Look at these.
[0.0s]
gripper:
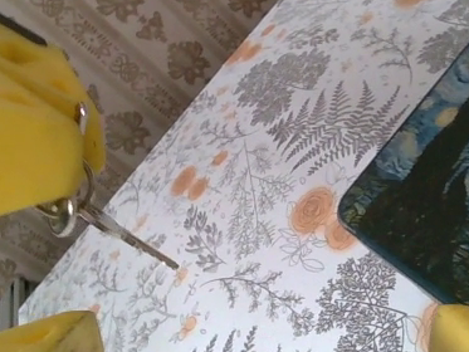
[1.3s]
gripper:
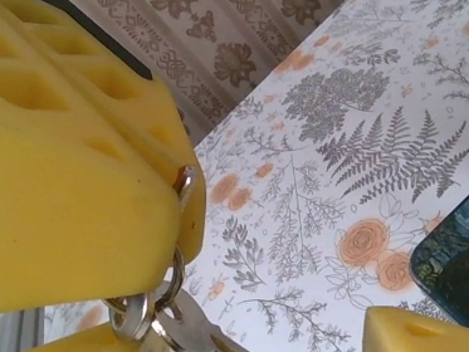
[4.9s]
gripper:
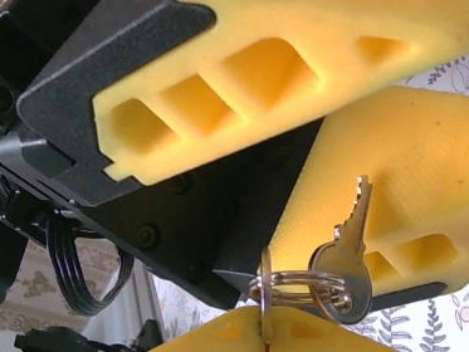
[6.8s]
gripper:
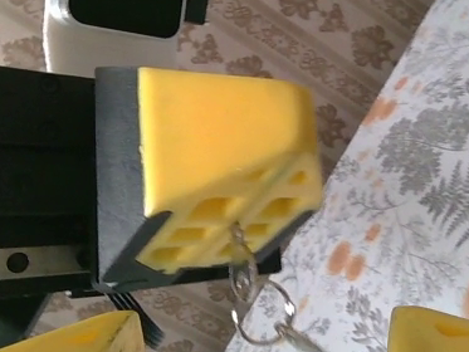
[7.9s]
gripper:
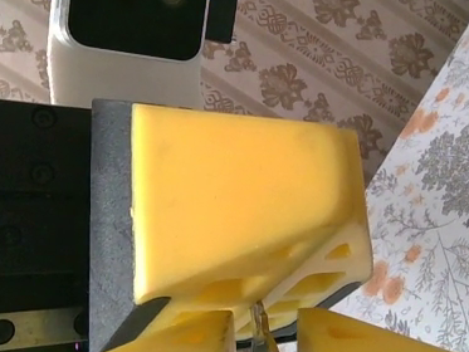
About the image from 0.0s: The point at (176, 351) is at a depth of 38.2 centimetres.
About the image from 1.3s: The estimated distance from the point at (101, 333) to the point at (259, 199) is 39.7 centimetres.
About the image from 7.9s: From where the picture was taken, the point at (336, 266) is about 9.0 centimetres away.
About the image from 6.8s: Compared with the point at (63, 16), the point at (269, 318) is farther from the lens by 44.6 centimetres.
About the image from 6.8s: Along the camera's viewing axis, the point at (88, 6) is 16.3 centimetres out.
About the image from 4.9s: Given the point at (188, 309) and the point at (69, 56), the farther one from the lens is the point at (188, 309).
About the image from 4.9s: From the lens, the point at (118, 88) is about 7.0 centimetres away.
